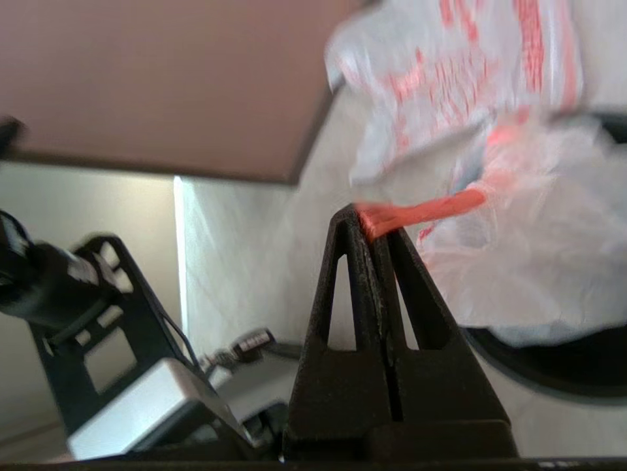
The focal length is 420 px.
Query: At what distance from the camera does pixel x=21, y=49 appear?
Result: 51.6 cm
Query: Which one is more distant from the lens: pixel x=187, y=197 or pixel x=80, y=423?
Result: Pixel x=187, y=197
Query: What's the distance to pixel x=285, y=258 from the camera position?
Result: 98.7 cm
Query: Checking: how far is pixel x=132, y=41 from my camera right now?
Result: 59.2 cm
